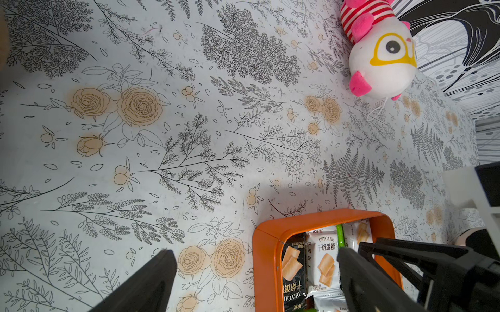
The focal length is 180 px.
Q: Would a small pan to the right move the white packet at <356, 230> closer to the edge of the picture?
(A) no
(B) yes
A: A
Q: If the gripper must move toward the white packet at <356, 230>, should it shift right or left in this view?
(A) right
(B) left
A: A
